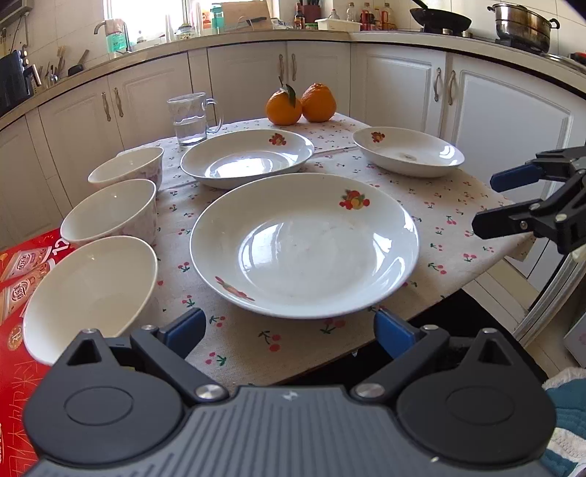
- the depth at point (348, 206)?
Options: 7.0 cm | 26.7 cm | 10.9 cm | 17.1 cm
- 26.7 cm
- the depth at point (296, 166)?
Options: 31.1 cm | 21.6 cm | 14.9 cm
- 31.1 cm
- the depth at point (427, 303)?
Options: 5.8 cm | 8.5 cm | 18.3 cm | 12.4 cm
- 18.3 cm
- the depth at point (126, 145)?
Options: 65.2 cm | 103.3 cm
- 103.3 cm
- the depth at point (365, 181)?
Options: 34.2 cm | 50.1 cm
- 34.2 cm
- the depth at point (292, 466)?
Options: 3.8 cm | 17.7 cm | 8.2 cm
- 3.8 cm
